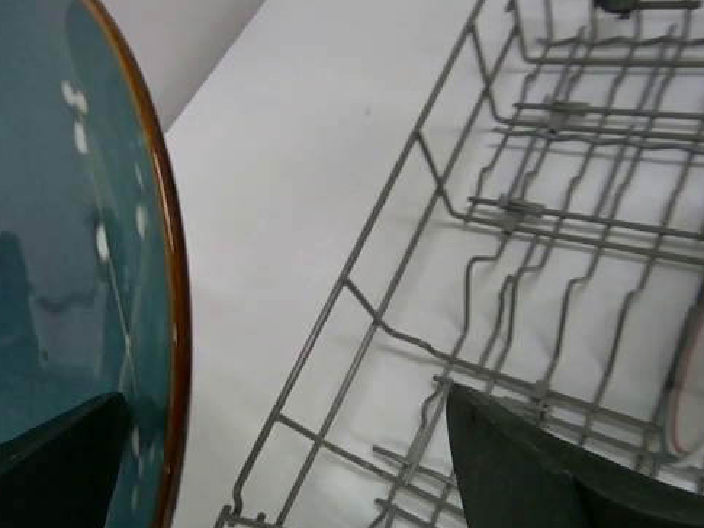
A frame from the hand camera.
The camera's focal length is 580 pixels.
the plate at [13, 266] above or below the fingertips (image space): above
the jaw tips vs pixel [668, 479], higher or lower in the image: higher
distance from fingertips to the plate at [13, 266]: 10.1 cm
